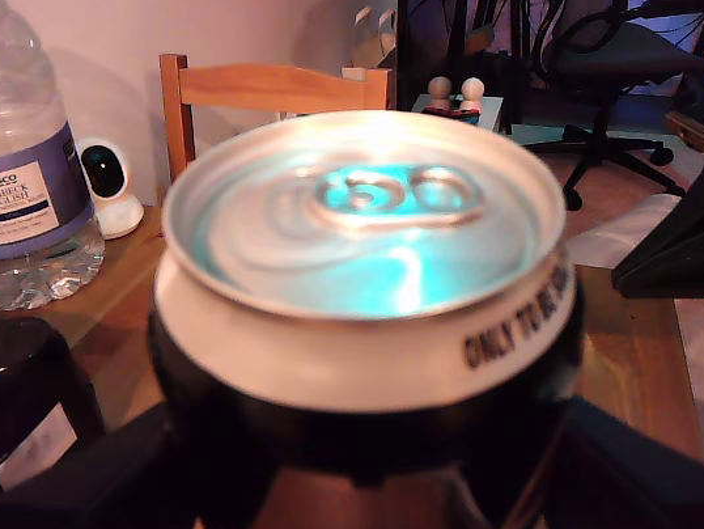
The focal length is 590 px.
1. I'd like to know how much farther the spot at (x=641, y=50) is than the spot at (x=487, y=519) from where the camera is.
(1) 1989mm
(2) 3802mm
(1)
2. Distance of the spot at (x=196, y=1) from camera < 500mm?
(1) Yes
(2) No
(2)
3. What is the distance between the camera and the spot at (x=289, y=59)?
(1) 5629mm
(2) 2772mm
(3) 1365mm
(3)
4. How far are the spot at (x=550, y=273) and the spot at (x=361, y=255) from each other?
(1) 12mm
(2) 50mm
(3) 25mm
(3)
5. So how far away from us is the spot at (x=238, y=235) in this picture?
(1) 155mm
(2) 318mm
(3) 75mm
(4) 652mm
(3)
6. What's the distance from my viewpoint to the spot at (x=361, y=255)?
(1) 73mm
(2) 43mm
(3) 26mm
(4) 15mm
(1)
